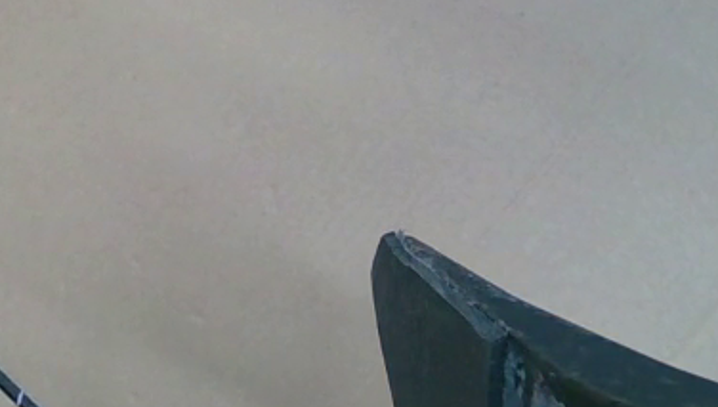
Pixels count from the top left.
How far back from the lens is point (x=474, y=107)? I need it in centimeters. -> approximately 25.7 centimeters
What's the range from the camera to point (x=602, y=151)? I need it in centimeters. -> approximately 25.7 centimeters
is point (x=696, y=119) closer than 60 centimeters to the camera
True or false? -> true
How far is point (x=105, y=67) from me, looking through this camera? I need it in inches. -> approximately 10.1 inches
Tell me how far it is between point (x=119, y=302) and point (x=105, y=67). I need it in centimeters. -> approximately 7.5 centimeters
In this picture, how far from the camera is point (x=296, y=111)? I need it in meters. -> approximately 0.256 meters
